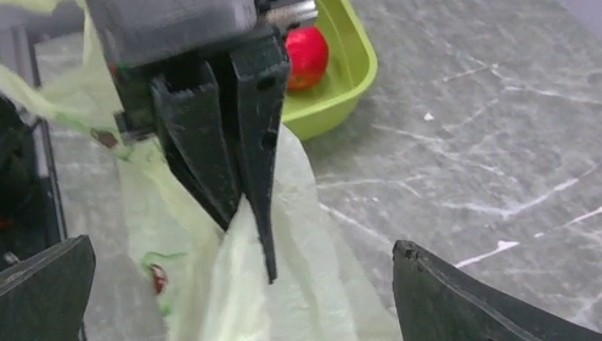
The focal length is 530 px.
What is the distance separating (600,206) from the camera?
57.6 cm

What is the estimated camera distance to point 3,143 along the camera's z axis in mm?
474

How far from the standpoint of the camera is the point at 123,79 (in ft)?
0.61

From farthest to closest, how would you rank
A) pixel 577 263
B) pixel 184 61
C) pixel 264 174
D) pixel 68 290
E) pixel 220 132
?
pixel 577 263 → pixel 264 174 → pixel 220 132 → pixel 184 61 → pixel 68 290

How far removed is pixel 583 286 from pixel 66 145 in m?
0.57

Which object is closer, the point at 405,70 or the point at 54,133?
the point at 54,133

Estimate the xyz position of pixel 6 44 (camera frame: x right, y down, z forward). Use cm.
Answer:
(-41.1, -17.6, 70.6)

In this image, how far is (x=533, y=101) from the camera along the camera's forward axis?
0.66 meters

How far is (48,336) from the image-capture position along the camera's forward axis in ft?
0.38

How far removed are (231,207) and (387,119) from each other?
44.3 cm

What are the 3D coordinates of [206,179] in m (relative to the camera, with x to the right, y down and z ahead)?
(-0.039, 0.004, 0.212)

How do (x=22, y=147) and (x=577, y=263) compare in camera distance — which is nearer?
(x=577, y=263)

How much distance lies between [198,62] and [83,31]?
0.66 meters

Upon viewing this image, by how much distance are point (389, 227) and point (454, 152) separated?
0.417 ft

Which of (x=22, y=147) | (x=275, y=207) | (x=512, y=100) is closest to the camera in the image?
(x=275, y=207)

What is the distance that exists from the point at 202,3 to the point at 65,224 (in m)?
0.49

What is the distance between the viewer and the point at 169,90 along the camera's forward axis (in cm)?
17.7

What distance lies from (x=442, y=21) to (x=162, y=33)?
670mm

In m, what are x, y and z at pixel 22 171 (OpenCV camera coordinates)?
(-0.296, 0.001, 0.537)

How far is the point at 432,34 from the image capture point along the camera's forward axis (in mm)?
728

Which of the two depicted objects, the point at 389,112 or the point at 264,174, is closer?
the point at 264,174

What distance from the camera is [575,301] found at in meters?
0.52

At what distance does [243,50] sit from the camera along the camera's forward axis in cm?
18.5
